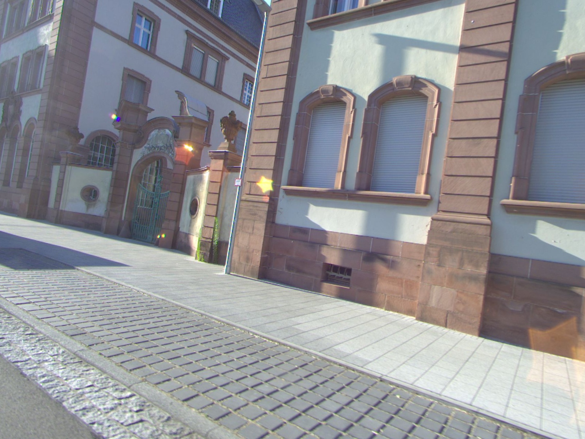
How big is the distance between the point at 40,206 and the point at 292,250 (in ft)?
54.5

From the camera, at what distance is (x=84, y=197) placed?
1857 cm

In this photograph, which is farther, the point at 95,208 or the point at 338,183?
the point at 95,208

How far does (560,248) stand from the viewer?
19.3 ft

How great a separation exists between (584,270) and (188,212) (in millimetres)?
12109

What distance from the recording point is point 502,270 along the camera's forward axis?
250 inches

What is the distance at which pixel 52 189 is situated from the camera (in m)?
19.7

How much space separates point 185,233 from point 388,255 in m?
8.59

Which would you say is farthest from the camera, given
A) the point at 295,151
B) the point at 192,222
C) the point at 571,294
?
the point at 192,222

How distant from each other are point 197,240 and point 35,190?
12.4 metres

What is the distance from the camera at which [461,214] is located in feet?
22.4

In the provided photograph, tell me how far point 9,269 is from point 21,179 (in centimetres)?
1767

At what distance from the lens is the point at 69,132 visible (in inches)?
746

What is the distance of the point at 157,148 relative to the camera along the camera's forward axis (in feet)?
54.3

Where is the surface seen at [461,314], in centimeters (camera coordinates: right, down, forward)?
(315, 171, 648)

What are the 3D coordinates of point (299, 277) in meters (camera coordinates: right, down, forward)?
(0.20, 1.40, 9.01)

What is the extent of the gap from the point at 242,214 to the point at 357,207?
3.43 metres

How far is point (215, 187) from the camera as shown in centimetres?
1183

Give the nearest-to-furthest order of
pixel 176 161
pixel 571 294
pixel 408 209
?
pixel 571 294
pixel 408 209
pixel 176 161

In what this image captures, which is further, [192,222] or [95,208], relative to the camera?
[95,208]

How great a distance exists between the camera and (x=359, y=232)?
8255 mm

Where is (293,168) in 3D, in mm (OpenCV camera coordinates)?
(47, -1283, 9589)
